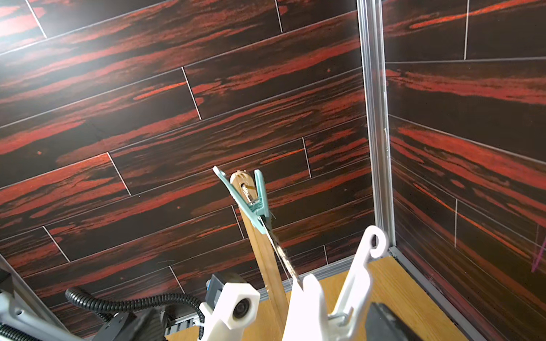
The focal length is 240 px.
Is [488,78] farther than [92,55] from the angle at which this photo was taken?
No

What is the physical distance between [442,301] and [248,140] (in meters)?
0.588

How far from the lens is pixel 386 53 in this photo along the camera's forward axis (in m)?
0.569

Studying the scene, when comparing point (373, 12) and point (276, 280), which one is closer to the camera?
point (276, 280)

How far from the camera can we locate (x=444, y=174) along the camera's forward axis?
19.36 inches

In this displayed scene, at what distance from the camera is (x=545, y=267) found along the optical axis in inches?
13.96

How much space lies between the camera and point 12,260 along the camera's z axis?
0.600 m

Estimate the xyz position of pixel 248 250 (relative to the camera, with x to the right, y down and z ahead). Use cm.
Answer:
(-7.6, 23.0, 73.5)

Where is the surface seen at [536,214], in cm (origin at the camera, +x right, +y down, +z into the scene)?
(35.4, 5.6, 34.7)

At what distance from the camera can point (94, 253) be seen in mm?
638

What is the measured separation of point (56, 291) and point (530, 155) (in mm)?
1063

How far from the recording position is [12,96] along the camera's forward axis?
0.487m

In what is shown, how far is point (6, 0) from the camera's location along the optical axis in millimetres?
440

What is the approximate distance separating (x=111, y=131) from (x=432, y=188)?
0.723 meters

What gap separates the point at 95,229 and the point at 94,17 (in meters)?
0.467

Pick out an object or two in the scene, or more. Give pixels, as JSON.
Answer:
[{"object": "white clothespin", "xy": [356, 289]}]

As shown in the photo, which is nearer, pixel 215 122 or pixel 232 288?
pixel 232 288

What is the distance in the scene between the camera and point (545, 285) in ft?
1.190
